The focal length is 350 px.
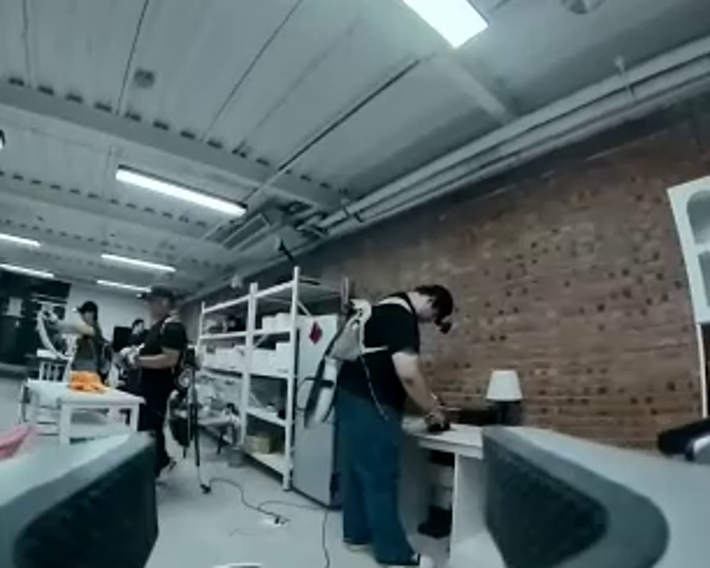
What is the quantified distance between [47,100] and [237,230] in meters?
2.674

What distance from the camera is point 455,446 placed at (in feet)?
6.021

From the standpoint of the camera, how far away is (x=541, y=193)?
89.85 inches

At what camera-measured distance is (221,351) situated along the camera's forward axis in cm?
439.1

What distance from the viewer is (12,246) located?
3899 millimetres

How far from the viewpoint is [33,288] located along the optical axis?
4.409m

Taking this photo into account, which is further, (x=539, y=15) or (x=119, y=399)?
(x=119, y=399)

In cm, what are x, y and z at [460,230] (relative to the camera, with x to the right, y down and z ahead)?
(85.6, -42.5, 276.6)

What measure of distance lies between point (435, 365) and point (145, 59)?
3.069 m

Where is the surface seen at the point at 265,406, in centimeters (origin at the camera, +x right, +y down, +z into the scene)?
(-95.1, 134.4, 362.7)

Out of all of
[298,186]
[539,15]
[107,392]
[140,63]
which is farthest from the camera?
[298,186]

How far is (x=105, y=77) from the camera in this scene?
1.892 metres

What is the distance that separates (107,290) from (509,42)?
578.7 centimetres

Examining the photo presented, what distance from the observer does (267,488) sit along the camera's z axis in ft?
9.328

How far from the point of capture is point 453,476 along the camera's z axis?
90.96 inches

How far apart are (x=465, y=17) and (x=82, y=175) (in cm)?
402.5

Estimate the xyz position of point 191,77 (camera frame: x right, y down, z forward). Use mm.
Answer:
(-1110, -1420, 2017)

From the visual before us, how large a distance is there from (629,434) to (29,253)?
704.6 cm

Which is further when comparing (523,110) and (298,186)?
(298,186)

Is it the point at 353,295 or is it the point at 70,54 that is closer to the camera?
the point at 70,54

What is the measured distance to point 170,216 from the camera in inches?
169.60

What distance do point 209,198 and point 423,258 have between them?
200.7cm

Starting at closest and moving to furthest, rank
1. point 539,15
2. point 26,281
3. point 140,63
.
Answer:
1. point 539,15
2. point 140,63
3. point 26,281
